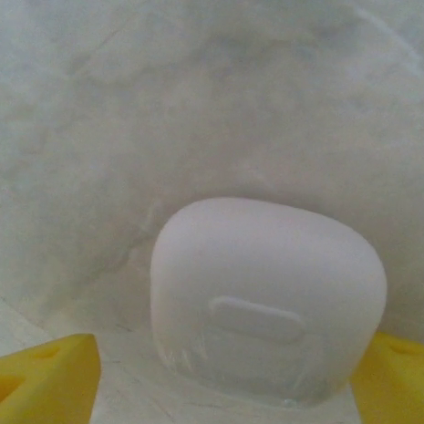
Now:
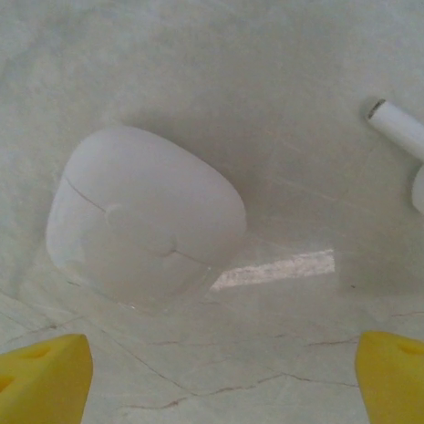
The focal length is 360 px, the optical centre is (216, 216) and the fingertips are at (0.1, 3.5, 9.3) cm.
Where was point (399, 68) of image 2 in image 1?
out of view
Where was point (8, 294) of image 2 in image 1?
[31, 320]
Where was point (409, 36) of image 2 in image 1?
out of view
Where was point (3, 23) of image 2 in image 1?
[160, 20]
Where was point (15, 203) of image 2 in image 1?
[84, 226]
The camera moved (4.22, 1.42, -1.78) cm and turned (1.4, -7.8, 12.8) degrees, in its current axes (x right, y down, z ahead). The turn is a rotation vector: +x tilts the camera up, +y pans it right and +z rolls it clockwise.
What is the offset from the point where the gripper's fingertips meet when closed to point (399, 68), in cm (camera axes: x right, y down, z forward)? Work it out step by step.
Same point in image 1: out of view, so can't triangulate
Depth by eye ≈ 7.7 cm
Right of the camera = (x − centre x) × depth ÷ focal length = (399 − 216) × 7.7 ÷ 360 = 3.9 cm
Down from the camera = (y − centre y) × depth ÷ focal length = (68 − 216) × 7.7 ÷ 360 = -3.2 cm
From the fingertips = (right, down, depth) − fingertips = (3.9, -3.2, 7.7) − (0.1, 3.5, 9.3) = (3.8, -6.7, -1.6) cm
Would the fingertips close on that exact spot? no
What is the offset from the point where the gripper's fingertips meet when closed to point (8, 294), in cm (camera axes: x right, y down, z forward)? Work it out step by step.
Same point in image 1: (31, 320)
Lens distortion: small
Without the rotation = (31, 320) rotated by (-1.4, 7.8, -12.8) degrees = (114, 355)
Parallax in x = 114 − 8 = 106 px
Pixels from centre = 114 − 216 = -102 px
Depth = (focal length × move right − pixels from centre × move ahead) ÷ parallax = (360 × 4.22 − (-102) × (-1.78)) ÷ 106 = (1519.2 − 181.56) ÷ 106 = 1337.64 ÷ 106 = 12.6 cm
Right of the camera = (x − centre x) × depth ÷ focal length = (8 − 216) × 12.6 ÷ 360 = -7.3 cm
Down from the camera = (y − centre y) × depth ÷ focal length = (294 − 216) × 12.6 ÷ 360 = 2.7 cm
From the fingertips = (right, down, depth) − fingertips = (-7.3, 2.7, 12.6) − (0.1, 3.5, 9.3) = (-7.4, -0.8, 3.3) cm
Would the fingertips close on that exact spot? no
